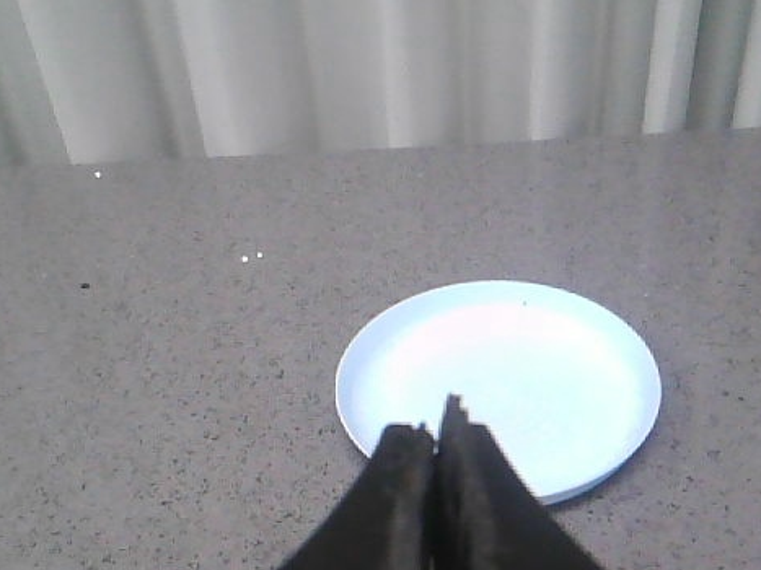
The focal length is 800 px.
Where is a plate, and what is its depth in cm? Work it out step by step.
Position in the image: (548, 368)
Endpoints: (351, 342), (653, 422)
Size in the image = √((653 − 351)² + (422 − 342)²) = 312 px
Actual size ≈ 18.4 cm
Distance = focal length × actual size ÷ size in the image = 800 × 18.4 ÷ 312 = 47.2 cm
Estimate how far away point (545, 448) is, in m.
0.437
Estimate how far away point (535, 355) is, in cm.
50.0
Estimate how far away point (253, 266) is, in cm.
59.9
